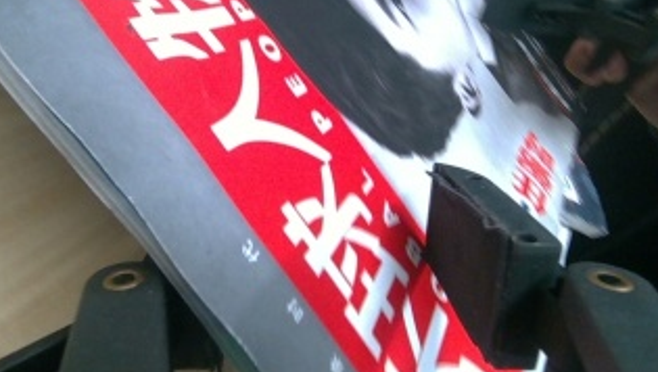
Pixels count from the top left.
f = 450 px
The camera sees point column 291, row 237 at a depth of 10 centimetres.
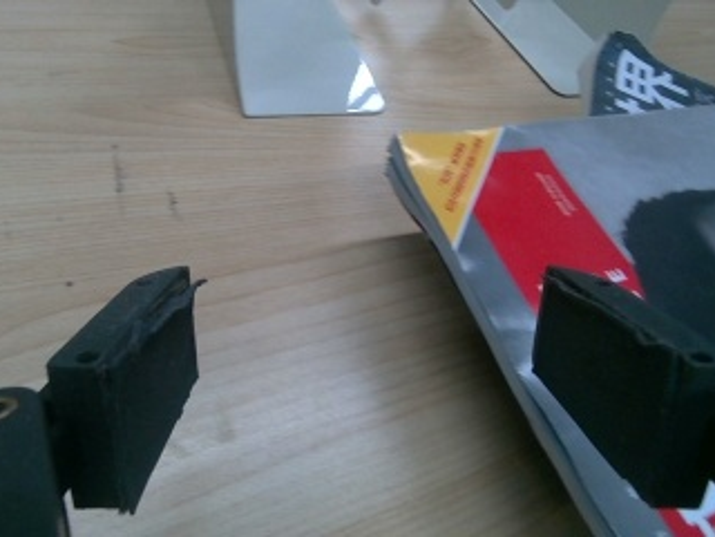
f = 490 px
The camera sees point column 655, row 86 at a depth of 27 centimetres.
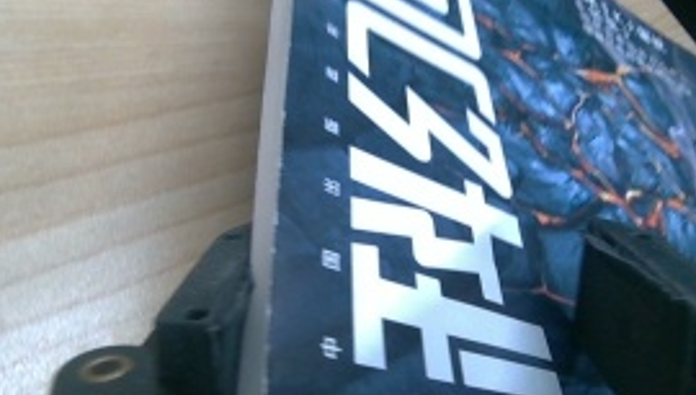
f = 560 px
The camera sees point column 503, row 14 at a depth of 17 centimetres.
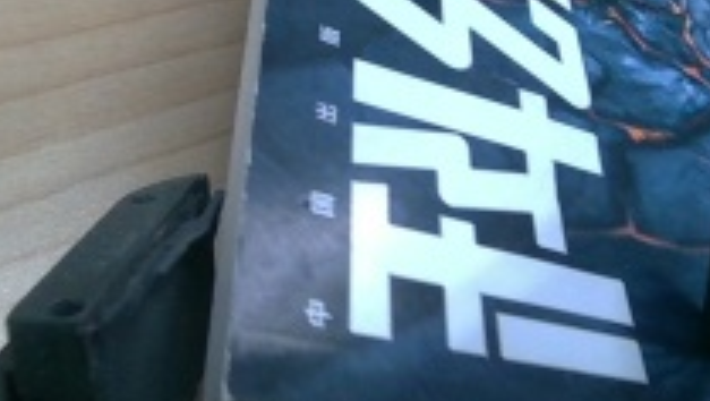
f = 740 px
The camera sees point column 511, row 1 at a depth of 12 centimetres.
